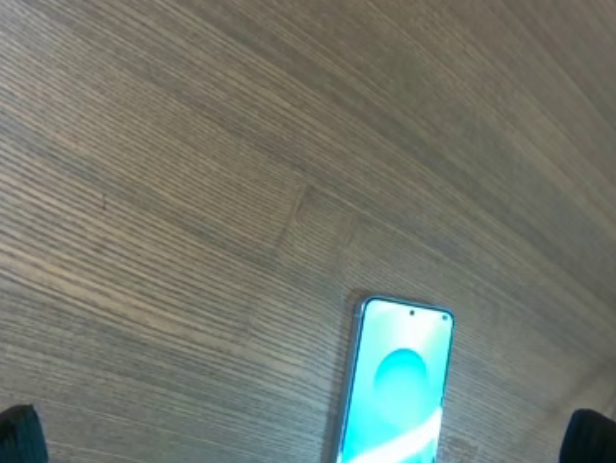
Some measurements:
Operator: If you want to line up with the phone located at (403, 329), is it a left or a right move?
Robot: Right
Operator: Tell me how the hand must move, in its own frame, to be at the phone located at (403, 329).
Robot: Right: 2.1 in / down: 4.0 in / forward: 7.0 in
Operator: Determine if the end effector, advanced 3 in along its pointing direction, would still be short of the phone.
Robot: Yes
